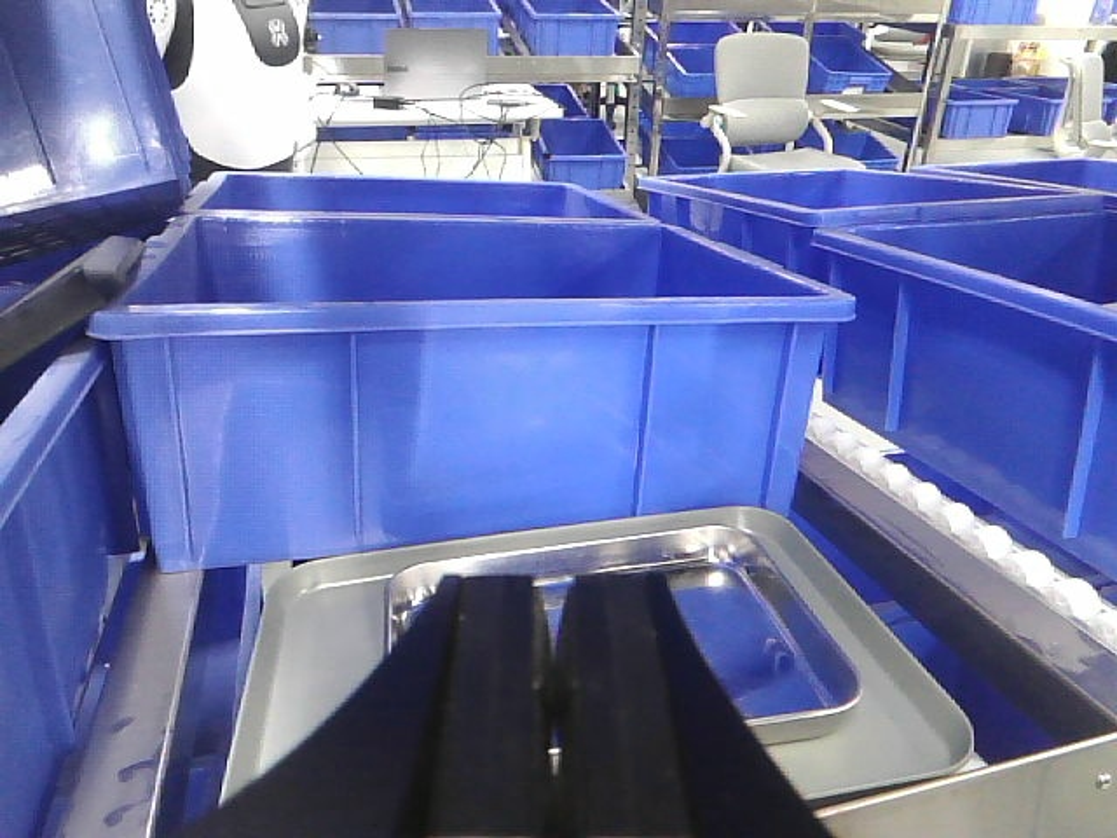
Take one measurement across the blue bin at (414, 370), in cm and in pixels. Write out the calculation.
True size ≈ 44.4 cm
Opposite edges: (122, 398), (822, 333)
Size in the image = √((822 − 122)² + (398 − 333)²) = 703 px
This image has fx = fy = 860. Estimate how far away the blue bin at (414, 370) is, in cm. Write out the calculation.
Depth = focal length × true size ÷ size in the image = 860 × 44.4 ÷ 703 = 54.3 cm
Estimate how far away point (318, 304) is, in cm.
50.4
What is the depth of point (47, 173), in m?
0.69
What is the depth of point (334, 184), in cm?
103.1
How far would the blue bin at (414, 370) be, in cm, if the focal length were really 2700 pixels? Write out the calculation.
Depth = focal length × true size ÷ size in the image = 2700 × 44.4 ÷ 703 = 170.5 cm
